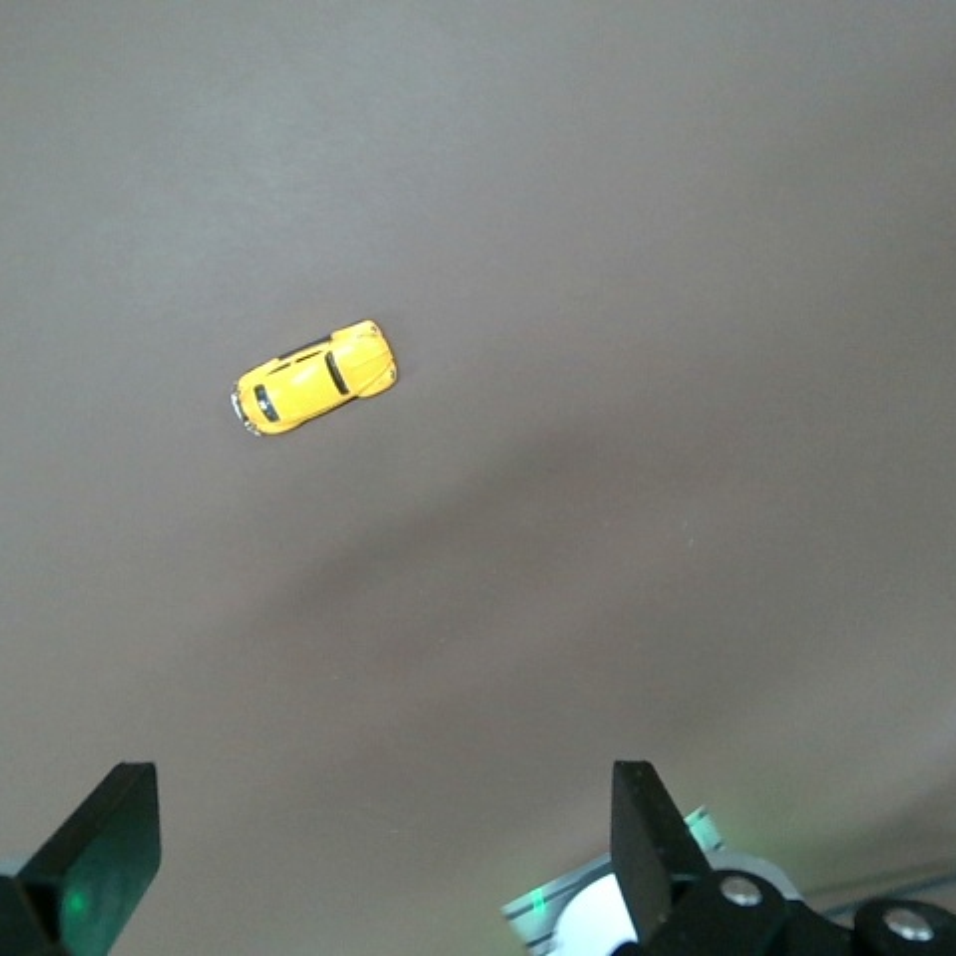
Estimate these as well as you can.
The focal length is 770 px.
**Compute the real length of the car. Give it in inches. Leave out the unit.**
4.3

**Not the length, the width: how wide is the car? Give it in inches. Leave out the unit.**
1.8

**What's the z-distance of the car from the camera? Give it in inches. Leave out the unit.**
19.4

